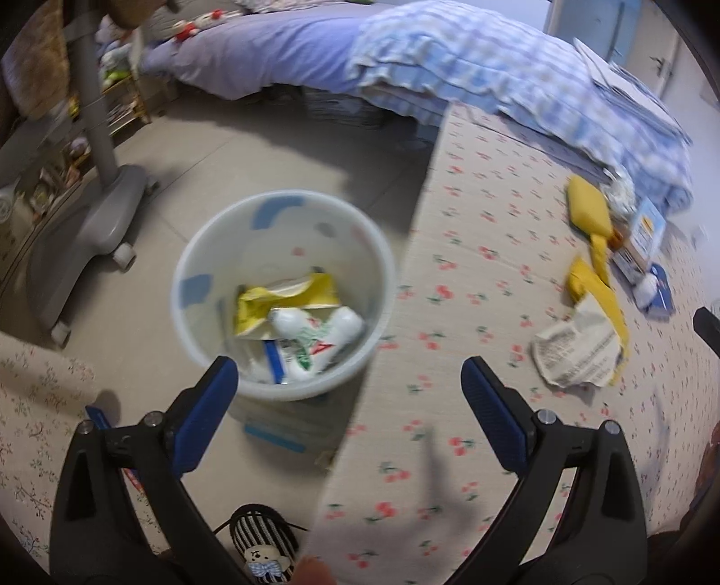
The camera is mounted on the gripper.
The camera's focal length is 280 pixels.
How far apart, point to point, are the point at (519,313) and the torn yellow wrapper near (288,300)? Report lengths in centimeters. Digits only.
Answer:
23.6
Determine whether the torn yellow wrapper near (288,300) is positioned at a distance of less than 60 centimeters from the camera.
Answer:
yes
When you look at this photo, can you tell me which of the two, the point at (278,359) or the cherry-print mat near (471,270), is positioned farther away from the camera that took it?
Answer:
point at (278,359)
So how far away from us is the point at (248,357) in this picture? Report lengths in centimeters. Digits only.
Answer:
32.8
